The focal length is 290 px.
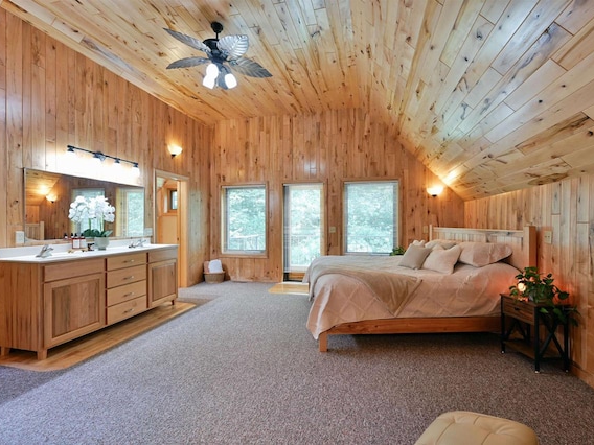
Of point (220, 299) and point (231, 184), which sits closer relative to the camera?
point (220, 299)

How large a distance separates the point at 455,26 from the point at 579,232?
6.04ft

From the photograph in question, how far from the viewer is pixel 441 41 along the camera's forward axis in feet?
7.10

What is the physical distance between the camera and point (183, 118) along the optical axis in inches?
209

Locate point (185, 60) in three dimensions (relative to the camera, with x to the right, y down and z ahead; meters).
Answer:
(-1.13, -1.66, 3.01)

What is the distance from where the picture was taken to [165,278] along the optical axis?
406cm

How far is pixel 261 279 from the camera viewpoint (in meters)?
5.78

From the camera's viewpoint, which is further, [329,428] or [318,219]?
[318,219]

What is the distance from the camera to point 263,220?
585 centimetres

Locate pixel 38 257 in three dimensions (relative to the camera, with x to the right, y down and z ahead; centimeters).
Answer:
(-242, 33, 280)

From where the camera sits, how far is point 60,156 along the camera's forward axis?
3319 mm

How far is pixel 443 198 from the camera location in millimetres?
4991

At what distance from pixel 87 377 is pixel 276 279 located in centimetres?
365

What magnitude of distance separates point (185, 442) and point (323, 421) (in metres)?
0.77

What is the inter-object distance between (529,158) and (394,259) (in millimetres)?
2082

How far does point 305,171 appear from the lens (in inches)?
219

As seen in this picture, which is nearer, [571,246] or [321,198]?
[571,246]

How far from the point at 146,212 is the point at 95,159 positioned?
107cm

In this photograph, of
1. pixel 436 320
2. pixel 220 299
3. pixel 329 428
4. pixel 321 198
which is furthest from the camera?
pixel 321 198

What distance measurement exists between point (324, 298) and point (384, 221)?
2.98 m

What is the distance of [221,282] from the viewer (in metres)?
5.78

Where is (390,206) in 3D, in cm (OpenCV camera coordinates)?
(172, -30, 526)

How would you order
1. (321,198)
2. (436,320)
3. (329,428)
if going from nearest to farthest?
(329,428), (436,320), (321,198)
